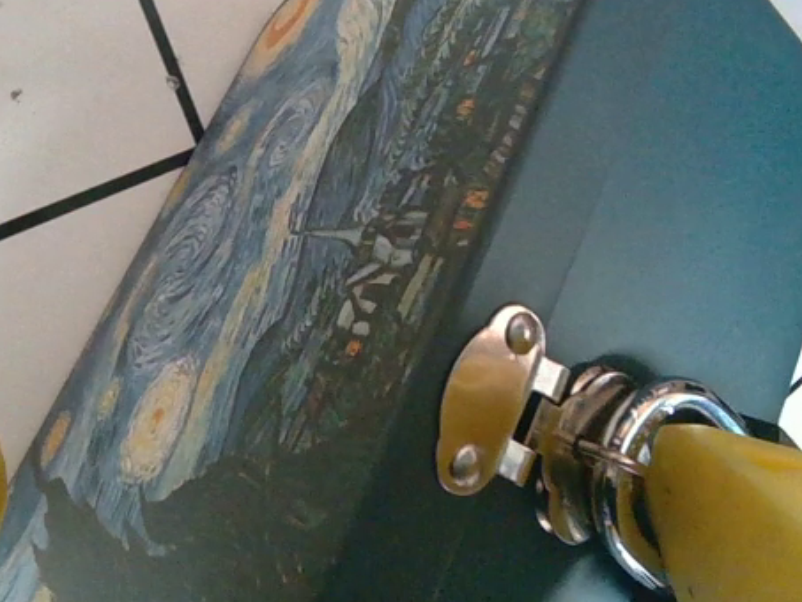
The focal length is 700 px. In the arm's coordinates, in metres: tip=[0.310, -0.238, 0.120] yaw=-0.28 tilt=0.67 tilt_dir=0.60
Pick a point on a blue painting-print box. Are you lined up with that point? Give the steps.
Blue painting-print box: pixel (544, 103)
Spot straight below the gripper: (325, 459)
Gap right in the picture ~ 0.020 m
Gap up in the picture ~ 0.046 m
Picture right, in the arm's axes = (cos(yaw), sin(yaw)) = (cos(-0.28), sin(-0.28)) = (0.961, -0.276)
Picture up, in the arm's axes = (-sin(yaw), cos(yaw)) = (0.276, 0.961)
Move = gap right * picture right + gap up * picture up = 0.020 * (0.961, -0.276) + 0.046 * (0.276, 0.961) = (0.032, 0.039) m
Target = tip + move = (0.310, -0.238) + (0.032, 0.039) = (0.342, -0.199) m
Distance to move = sqrt(0.032**2 + 0.039**2) = 0.050 m
Lined up (within 0.02 m)? 0.050 >= 0.02, so no
